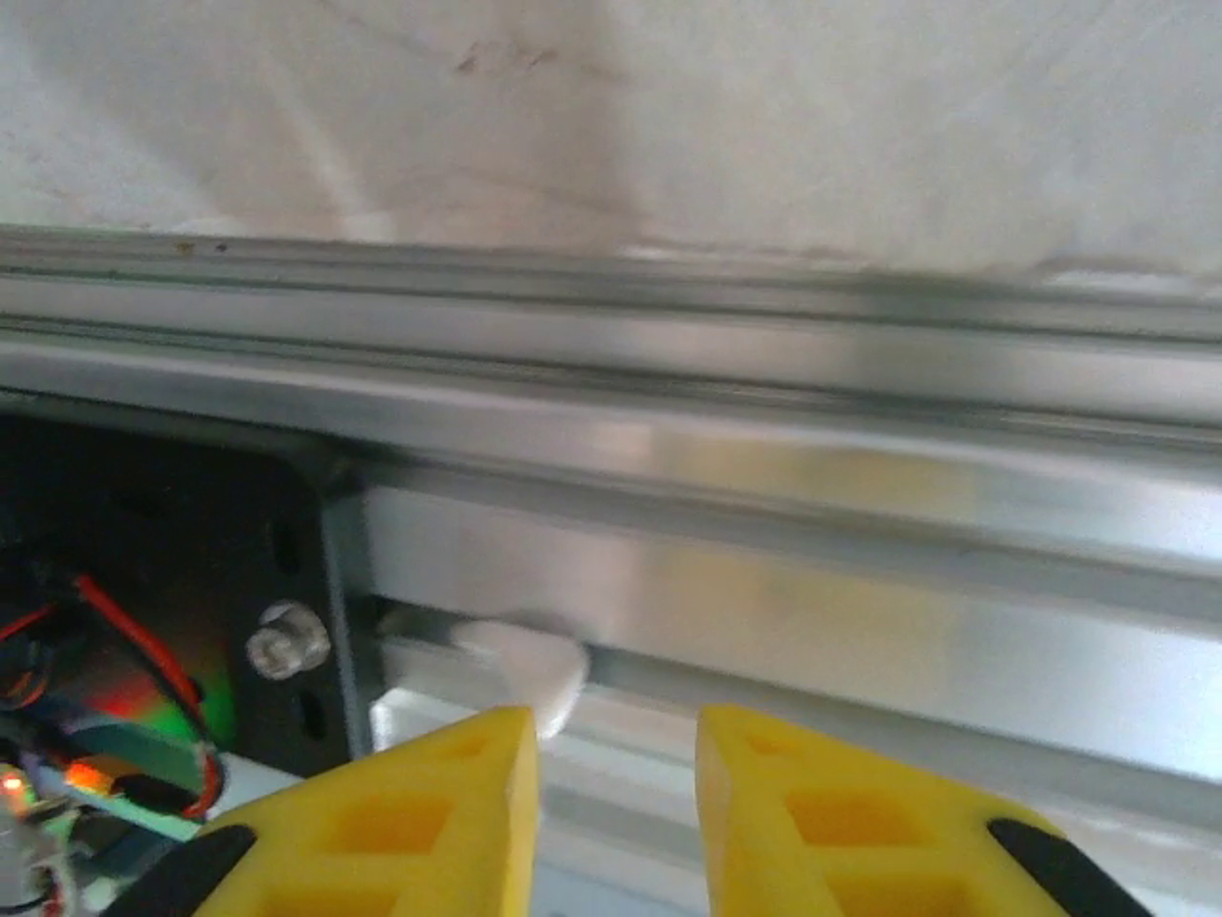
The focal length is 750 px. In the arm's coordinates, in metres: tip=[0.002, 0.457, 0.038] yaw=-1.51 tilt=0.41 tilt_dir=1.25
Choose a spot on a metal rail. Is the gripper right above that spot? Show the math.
Metal rail: pixel (802, 497)
Where the gripper would land: (674, 643)
Error right in the picture ≈ 0.019 m
Error up in the picture ≈ 0.026 m
Picture right, in the arm's axes = (cos(yaw), sin(yaw)) = (cos(-1.51), sin(-1.51)) = (0.061, -0.998)
Picture up, in the arm's axes = (-sin(yaw), cos(yaw)) = (0.998, 0.061)
Move = error right * picture right + error up * picture up = 0.019 * (0.061, -0.998) + 0.026 * (0.998, 0.061) = (0.027, -0.017) m
New position = tip + move = (0.002, 0.457) + (0.027, -0.017) = (0.029, 0.440) m
Length of the move = sqrt(0.027^2 + (-0.017)^2) = 0.032 m
Lined up (within 0.02 m)? 0.032 >= 0.02, so no
